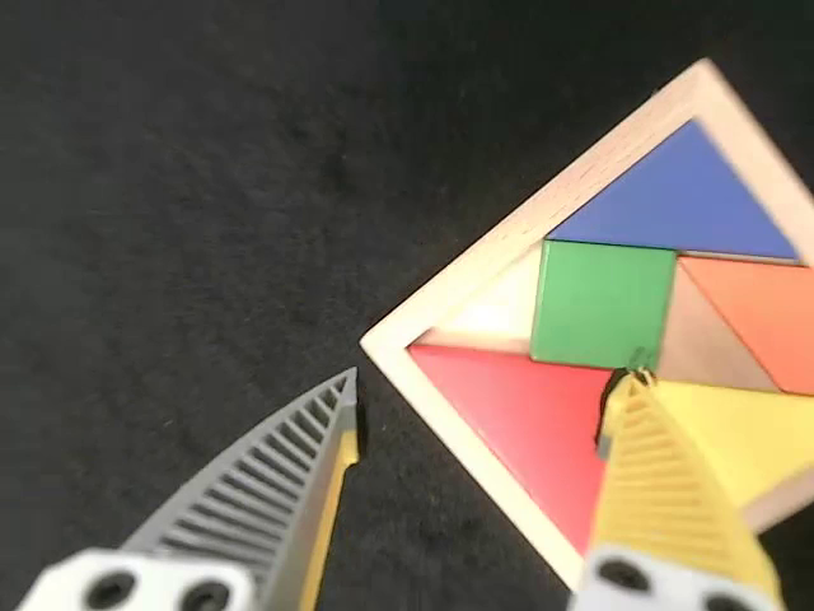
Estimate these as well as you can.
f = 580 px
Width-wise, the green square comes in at 34 millimetres.
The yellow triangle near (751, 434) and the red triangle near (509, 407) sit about 66 millimetres from each other.
